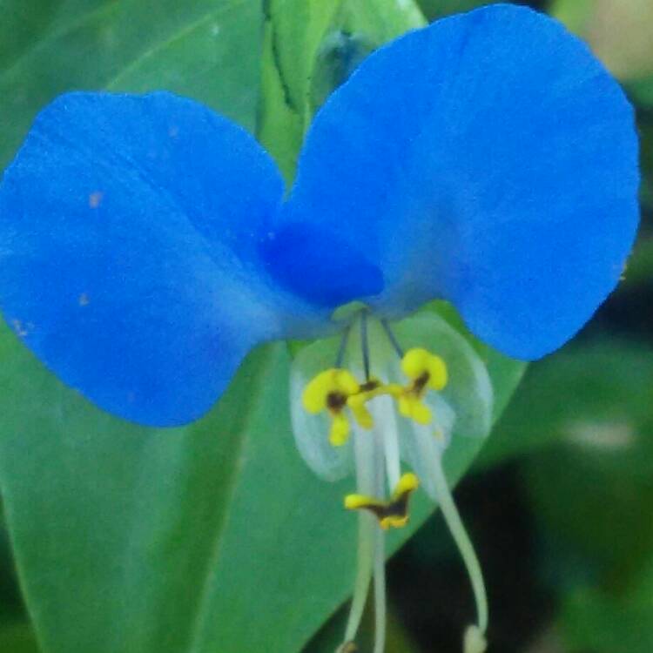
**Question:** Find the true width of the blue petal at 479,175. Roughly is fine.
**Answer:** 0.01 m

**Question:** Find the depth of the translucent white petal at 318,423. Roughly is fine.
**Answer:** 0.08 m

